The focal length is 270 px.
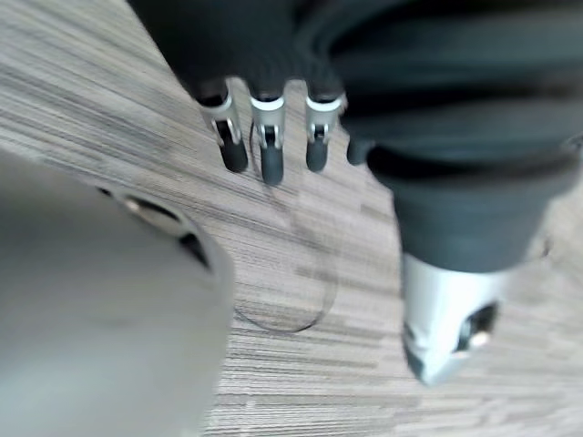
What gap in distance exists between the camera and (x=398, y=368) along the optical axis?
0.786 m

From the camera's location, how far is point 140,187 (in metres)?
0.492

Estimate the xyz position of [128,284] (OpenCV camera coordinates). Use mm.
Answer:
(-78, 27, 126)

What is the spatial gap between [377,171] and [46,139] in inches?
22.10

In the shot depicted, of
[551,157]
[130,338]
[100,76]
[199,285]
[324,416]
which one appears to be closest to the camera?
[551,157]

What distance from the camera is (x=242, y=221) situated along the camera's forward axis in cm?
58.3

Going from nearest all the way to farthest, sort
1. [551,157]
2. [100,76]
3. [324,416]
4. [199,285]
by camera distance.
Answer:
[551,157] < [199,285] < [100,76] < [324,416]

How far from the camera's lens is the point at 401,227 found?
0.297 feet

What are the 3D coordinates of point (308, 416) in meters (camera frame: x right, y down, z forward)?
(0.022, 0.445, 0.638)

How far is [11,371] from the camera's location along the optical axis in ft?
0.297

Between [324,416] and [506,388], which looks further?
[506,388]

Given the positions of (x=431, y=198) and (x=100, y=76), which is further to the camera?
(x=100, y=76)

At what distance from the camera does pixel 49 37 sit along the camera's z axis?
1.453 ft

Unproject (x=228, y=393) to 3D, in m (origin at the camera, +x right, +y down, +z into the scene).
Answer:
(-0.142, 0.339, 0.552)

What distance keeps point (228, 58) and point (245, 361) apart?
0.611 m

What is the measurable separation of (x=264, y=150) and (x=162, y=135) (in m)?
0.434

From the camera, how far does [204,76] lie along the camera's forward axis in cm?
7.0

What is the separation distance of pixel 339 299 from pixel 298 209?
0.829 feet

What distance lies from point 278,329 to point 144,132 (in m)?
0.478

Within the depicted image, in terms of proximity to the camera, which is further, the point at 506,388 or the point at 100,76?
the point at 506,388

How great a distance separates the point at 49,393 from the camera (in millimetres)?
97

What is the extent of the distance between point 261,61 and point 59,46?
23.78 inches

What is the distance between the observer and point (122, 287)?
123 mm
